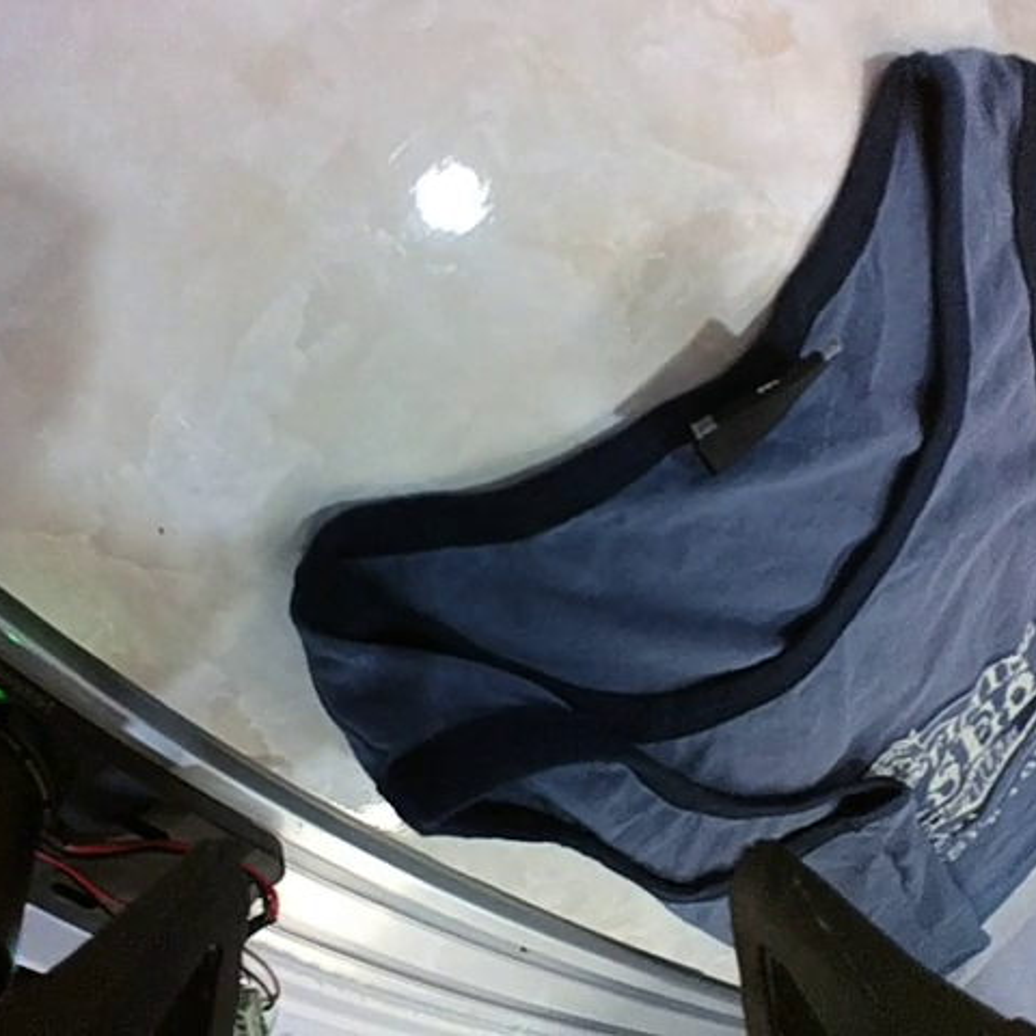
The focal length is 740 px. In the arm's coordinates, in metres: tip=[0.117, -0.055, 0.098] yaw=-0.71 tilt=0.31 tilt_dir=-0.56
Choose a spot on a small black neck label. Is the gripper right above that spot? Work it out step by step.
Small black neck label: at (752, 411)
Where the gripper would land: (372, 587)
Offset right in the picture ≈ 0.091 m
Offset up in the picture ≈ 0.041 m
Picture right, in the arm's axes = (cos(yaw), sin(yaw)) = (cos(-0.71), sin(-0.71)) = (0.758, -0.652)
Picture up, in the arm's axes = (-sin(yaw), cos(yaw)) = (0.652, 0.758)
Move = offset right * picture right + offset up * picture up = 0.091 * (0.758, -0.652) + 0.041 * (0.652, 0.758) = (0.096, -0.028) m
Goal = tip + move = (0.117, -0.055) + (0.096, -0.028) = (0.213, -0.083) m
Distance to move = sqrt(0.096^2 + (-0.028)^2) = 0.100 m
Lined up (within 0.02 m)? 0.100 >= 0.02, so no
